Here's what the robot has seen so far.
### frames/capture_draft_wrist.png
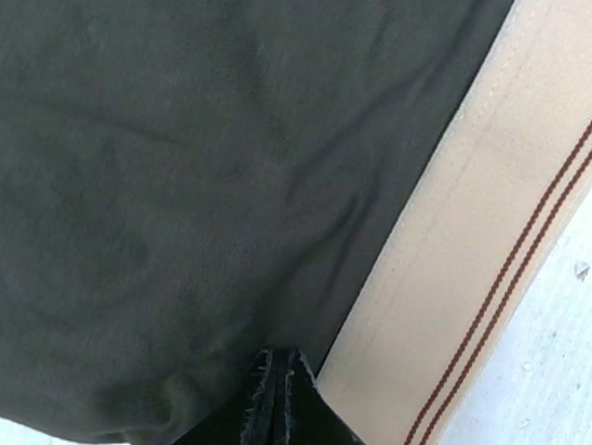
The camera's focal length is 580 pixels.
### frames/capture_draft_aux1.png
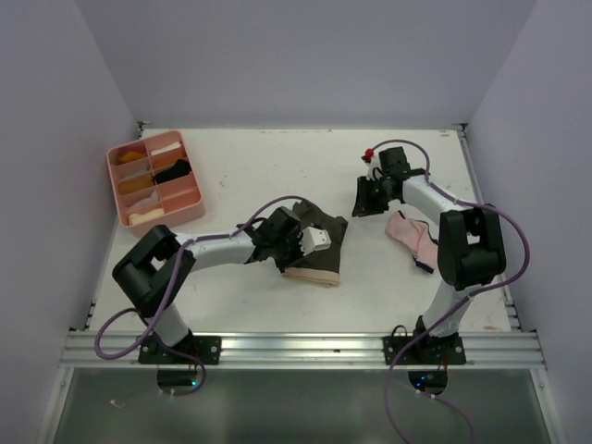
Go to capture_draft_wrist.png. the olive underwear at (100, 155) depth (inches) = 5.4
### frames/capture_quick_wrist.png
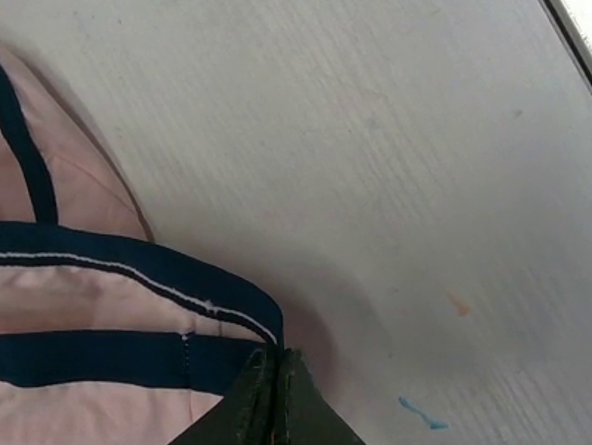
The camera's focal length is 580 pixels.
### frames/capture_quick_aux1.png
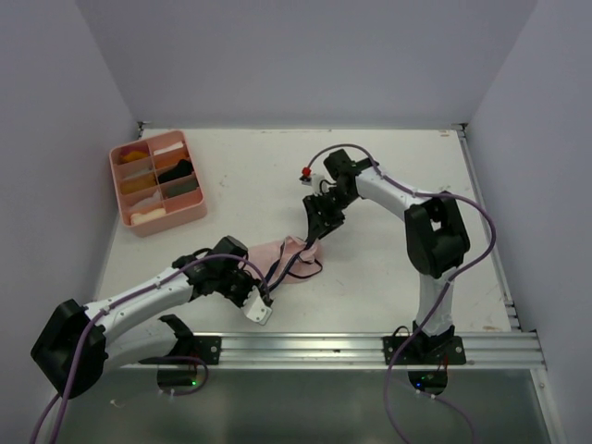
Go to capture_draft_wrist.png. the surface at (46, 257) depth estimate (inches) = 5.4
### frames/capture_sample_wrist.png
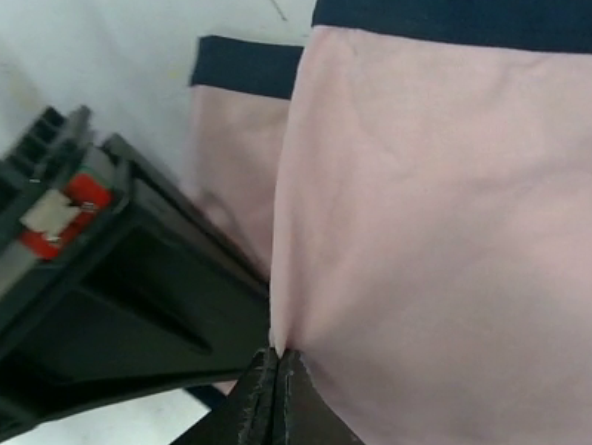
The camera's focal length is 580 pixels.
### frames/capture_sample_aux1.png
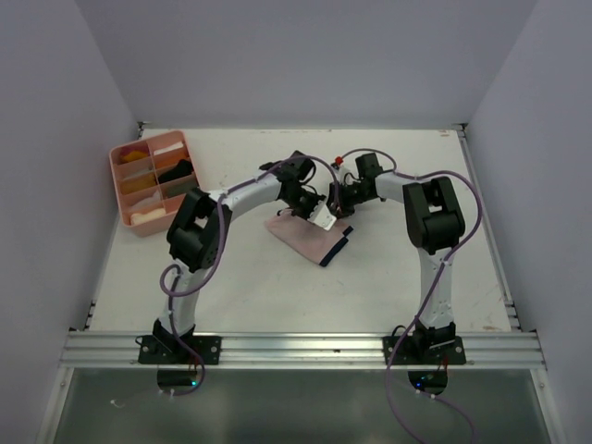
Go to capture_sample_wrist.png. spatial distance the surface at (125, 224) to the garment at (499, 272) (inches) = 3.9
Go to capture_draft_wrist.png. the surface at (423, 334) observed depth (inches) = 5.5
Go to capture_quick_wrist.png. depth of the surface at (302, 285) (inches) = 7.0
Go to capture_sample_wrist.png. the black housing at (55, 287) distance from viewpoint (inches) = 4.9
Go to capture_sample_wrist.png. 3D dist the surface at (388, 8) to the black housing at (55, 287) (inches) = 4.5
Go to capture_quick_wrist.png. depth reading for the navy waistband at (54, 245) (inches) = 6.3
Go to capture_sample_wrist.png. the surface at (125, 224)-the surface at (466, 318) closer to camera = surface at (125, 224)
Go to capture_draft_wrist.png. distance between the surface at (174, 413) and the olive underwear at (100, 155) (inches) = 2.6
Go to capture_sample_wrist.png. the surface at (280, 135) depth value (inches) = 6.9
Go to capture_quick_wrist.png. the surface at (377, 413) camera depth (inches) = 6.9
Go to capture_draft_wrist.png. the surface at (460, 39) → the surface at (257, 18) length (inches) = 1.9
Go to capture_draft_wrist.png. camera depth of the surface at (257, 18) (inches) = 5.3
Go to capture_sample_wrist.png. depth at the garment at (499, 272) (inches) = 6.1
